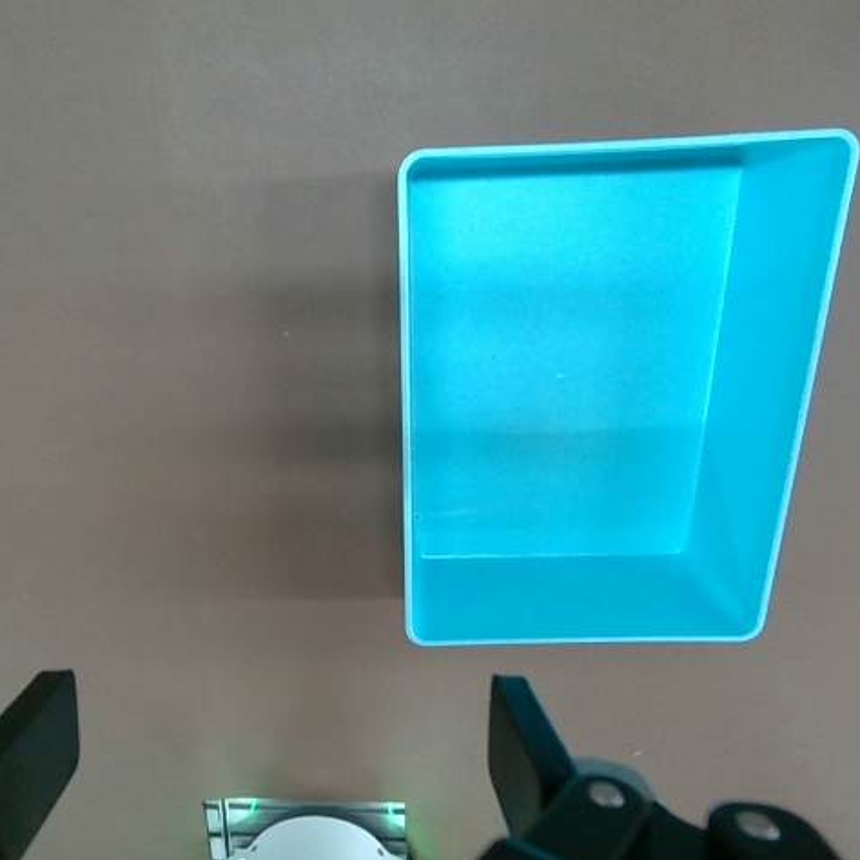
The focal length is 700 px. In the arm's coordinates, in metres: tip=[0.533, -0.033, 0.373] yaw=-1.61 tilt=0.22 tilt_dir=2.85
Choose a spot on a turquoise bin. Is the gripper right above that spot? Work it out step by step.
Turquoise bin: pixel (772, 363)
Spot straight below the gripper: (344, 352)
Offset right in the image ≈ 0.272 m
Offset up in the image ≈ 0.008 m
Image right, in the arm's axes = (cos(yaw), sin(yaw)) = (cos(-1.61), sin(-1.61)) = (-0.039, -0.999)
Image up, in the arm's axes = (-sin(yaw), cos(yaw)) = (0.999, -0.039)
Move = offset right × image right + offset up × image up = 0.272 × (-0.039, -0.999) + 0.008 × (0.999, -0.039) = (-0.003, -0.272) m
New position = tip + move = (0.533, -0.033) + (-0.003, -0.272) = (0.530, -0.305) m
Distance to move = √((-0.003)² + (-0.272)²) = 0.272 m
Lined up (within 0.02 m)? 0.272 ≥ 0.02, so no
